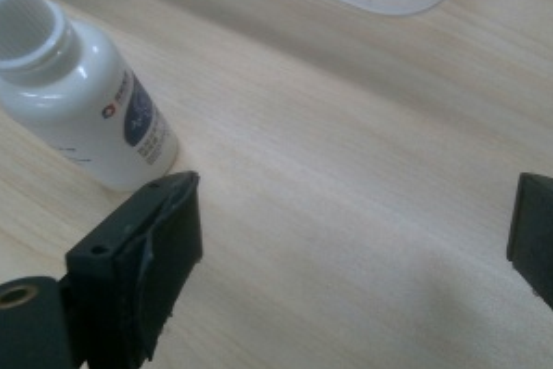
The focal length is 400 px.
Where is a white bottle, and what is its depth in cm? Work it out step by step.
Pixel: (69, 91)
Edges: (6, 110), (71, 22)
Span in the image = √((71 − 6)² + (110 − 22)²) = 109 px
Real span ≈ 2.6 cm
Depth = focal length × real span ÷ span in the image = 400 × 2.6 ÷ 109 = 9.5 cm
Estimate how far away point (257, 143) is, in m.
0.148
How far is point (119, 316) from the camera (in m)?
0.062
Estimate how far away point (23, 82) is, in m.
0.089
